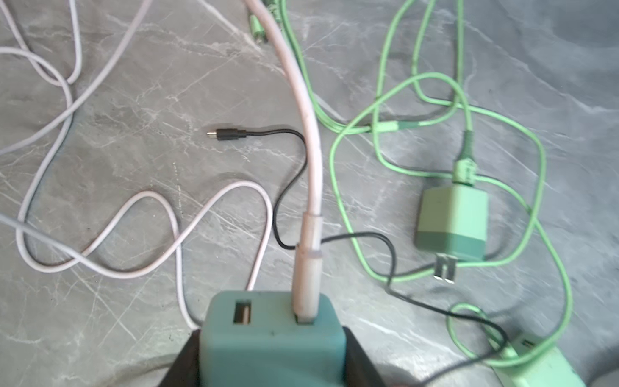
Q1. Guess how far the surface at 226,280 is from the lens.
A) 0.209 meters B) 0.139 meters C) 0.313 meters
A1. A

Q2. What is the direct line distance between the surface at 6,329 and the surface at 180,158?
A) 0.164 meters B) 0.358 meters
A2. A

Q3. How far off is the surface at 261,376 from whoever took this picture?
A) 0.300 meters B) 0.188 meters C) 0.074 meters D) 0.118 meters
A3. C

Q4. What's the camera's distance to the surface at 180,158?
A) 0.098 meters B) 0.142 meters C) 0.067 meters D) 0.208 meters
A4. D

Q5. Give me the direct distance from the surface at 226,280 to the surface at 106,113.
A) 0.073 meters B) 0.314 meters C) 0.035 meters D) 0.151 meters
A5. D

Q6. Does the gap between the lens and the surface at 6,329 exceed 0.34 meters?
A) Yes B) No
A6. B

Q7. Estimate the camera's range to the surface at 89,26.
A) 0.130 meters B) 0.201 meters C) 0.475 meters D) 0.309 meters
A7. B

